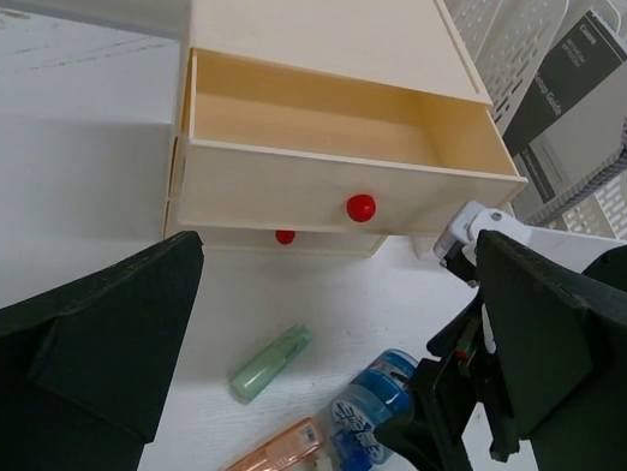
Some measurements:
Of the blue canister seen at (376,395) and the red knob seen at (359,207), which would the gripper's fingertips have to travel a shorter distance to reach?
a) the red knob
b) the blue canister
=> a
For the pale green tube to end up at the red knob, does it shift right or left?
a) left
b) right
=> b
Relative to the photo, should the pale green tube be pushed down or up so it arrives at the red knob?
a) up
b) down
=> a
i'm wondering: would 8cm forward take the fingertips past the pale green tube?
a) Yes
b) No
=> a
